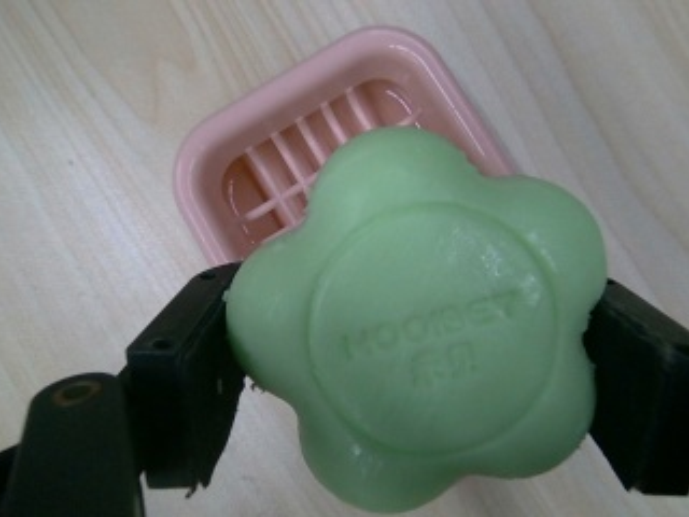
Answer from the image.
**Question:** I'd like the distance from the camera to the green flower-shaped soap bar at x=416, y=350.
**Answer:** 0.068 m.

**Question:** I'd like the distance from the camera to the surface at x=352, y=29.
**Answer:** 0.163 m.

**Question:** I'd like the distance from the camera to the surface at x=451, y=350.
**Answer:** 0.068 m.

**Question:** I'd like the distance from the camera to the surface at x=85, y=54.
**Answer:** 0.167 m.

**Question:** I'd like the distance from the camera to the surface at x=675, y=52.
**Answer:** 0.156 m.

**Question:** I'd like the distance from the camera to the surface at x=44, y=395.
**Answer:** 0.064 m.

